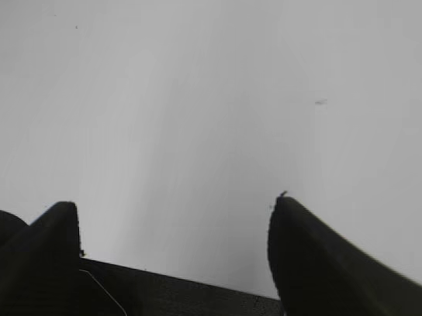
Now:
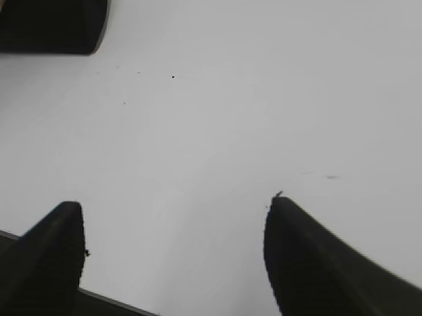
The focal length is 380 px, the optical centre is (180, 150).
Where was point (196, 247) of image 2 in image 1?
[176, 197]
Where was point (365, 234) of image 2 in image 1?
[350, 164]
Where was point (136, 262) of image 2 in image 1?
[116, 220]
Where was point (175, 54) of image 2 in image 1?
out of view
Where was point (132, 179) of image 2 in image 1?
[99, 125]
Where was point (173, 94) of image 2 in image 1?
[134, 3]
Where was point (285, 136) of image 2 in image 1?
[271, 52]
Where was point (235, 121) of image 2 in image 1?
[212, 36]
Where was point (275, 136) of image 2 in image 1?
[259, 53]
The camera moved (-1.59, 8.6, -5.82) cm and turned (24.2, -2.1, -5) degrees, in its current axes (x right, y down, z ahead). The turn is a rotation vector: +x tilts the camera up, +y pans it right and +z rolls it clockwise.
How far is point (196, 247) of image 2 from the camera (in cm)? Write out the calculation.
Same point in image 1: (176, 197)
Lens distortion: small
With the camera's turn undone = (176, 197) rotated by (-24.2, 2.1, 5) degrees = (178, 380)
Disparity in y = 380 − 247 = 133 px
Pixels from centre = 380 − 150 = 230 px
Depth = (focal length × move down − pixels from centre × move ahead) / disparity = (380 × 8.6 − 230 × (-5.82)) / 133 = (3268 − (-1338.6)) / 133 = 4606.6 / 133 = 34.6 cm
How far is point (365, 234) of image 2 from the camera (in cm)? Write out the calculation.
Same point in image 1: (350, 164)
Lens distortion: small
With the camera's turn undone = (350, 164) rotated by (-24.2, 2.1, 5) degrees = (380, 359)
Disparity in y = 359 − 234 = 125 px
Pixels from centre = 359 − 150 = 209 px
Depth = (focal length × move down − pixels from centre × move ahead) / disparity = (380 × 8.6 − 209 × (-5.82)) / 125 = (3268 − (-1216.38)) / 125 = 4484.38 / 125 = 35.9 cm
